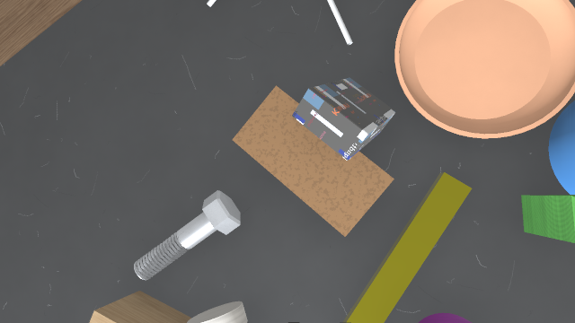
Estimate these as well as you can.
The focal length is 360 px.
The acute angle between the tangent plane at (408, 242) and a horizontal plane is 0 deg.
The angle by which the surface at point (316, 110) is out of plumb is 62 deg.
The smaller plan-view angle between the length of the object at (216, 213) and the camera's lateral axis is 35 deg.
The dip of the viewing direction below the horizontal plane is 78 deg.
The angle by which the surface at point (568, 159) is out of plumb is 2 deg.
